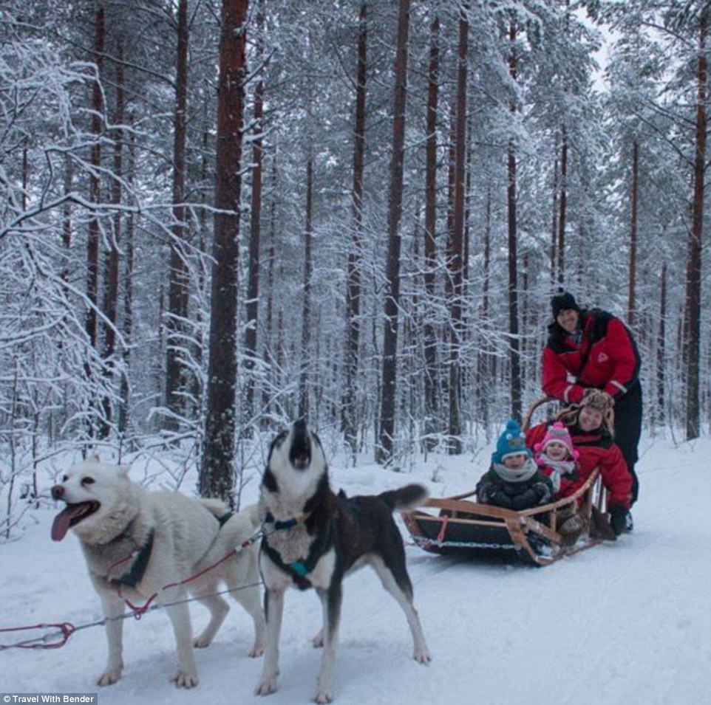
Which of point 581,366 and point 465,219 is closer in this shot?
point 581,366

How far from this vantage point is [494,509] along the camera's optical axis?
5367 mm

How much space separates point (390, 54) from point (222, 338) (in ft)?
36.9

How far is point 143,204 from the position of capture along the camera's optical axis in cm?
539

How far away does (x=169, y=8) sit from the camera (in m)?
11.9

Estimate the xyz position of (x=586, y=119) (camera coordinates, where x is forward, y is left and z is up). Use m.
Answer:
(19.64, -6.95, 7.03)

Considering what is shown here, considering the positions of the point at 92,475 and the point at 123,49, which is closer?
the point at 92,475

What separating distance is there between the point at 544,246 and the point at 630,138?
5.60 metres

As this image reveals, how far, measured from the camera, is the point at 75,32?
14.5 m

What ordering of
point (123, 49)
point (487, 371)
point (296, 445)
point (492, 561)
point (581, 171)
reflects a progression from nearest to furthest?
point (296, 445), point (492, 561), point (123, 49), point (487, 371), point (581, 171)

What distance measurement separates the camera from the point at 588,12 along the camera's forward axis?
57.3ft

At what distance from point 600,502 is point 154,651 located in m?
4.87

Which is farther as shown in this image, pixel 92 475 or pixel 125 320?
pixel 125 320

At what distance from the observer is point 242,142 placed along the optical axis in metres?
6.55

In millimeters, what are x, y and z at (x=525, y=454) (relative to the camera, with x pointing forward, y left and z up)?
(6062, -1576, -947)

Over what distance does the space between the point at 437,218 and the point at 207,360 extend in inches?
500

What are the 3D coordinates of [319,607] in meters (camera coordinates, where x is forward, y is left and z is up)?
(4.84, 0.27, -1.89)

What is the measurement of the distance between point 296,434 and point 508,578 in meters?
3.02

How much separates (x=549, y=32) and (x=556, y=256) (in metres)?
10.1

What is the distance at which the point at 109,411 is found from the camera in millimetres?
12258

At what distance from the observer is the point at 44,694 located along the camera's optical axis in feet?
11.2

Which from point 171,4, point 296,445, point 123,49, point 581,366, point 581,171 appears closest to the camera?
point 296,445

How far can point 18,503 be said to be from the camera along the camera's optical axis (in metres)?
7.18
